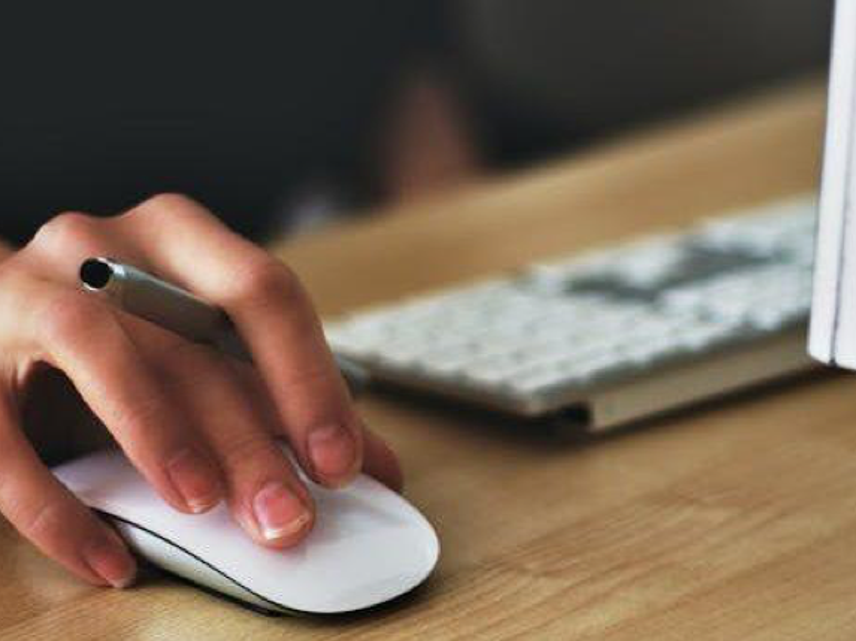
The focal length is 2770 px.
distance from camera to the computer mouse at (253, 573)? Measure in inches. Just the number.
26.3
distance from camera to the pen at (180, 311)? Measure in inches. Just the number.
27.6
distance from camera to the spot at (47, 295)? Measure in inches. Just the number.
28.1
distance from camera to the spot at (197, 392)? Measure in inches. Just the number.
27.9
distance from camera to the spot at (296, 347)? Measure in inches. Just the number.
27.9
